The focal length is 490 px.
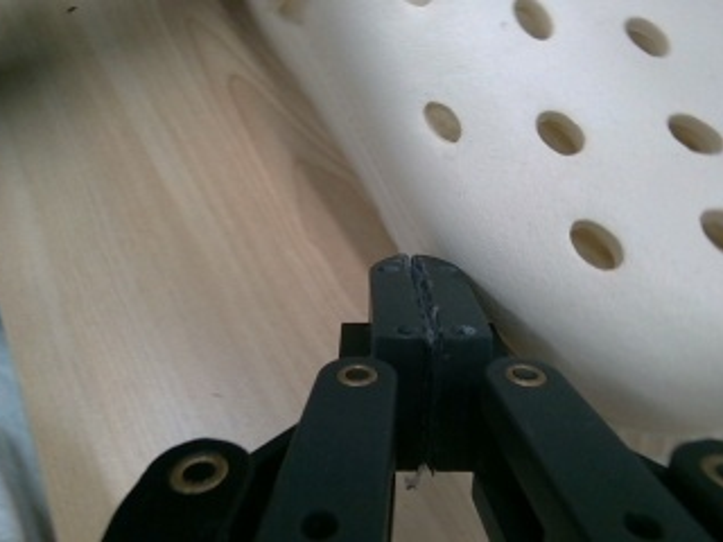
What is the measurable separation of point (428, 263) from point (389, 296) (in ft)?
0.062

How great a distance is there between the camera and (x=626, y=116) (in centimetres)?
11.4

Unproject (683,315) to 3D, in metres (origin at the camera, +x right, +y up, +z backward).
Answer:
(0.059, -0.008, -0.089)

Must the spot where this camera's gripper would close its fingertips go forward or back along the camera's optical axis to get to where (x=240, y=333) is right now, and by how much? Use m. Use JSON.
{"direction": "forward", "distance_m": 0.047}

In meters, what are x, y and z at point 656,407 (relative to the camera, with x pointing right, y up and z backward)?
(0.056, -0.026, -0.091)

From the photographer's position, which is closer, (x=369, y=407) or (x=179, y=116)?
(x=369, y=407)

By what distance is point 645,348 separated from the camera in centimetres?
8.9

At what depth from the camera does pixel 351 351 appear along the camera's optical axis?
90 millimetres

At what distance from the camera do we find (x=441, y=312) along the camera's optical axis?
84 mm

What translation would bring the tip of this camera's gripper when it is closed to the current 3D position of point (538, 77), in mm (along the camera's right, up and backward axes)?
(33, 57, -9)

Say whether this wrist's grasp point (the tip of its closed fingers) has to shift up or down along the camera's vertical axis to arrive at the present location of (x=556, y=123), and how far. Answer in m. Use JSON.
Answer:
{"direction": "up", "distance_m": 0.044}

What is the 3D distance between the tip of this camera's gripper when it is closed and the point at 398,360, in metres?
0.033

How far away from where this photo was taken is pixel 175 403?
0.509 ft

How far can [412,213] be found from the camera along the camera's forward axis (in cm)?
12.6

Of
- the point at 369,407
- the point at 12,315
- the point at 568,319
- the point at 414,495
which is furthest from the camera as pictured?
the point at 12,315

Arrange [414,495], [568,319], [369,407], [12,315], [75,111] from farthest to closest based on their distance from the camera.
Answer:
[75,111] → [12,315] → [414,495] → [568,319] → [369,407]

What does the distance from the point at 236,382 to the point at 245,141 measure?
0.094 meters

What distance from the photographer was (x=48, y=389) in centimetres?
17.0

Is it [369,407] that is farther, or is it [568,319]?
[568,319]

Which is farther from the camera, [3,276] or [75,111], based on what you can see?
[75,111]

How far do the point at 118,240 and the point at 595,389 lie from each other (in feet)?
0.560

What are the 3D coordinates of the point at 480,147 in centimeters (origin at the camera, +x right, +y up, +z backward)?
(2.7, 2.8, -11.2)

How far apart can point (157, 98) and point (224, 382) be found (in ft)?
0.441

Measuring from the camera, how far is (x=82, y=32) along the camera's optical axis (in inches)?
9.81

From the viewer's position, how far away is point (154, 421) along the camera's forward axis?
155 mm

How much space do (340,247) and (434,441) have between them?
9.0cm

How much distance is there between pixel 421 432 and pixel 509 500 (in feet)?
0.060
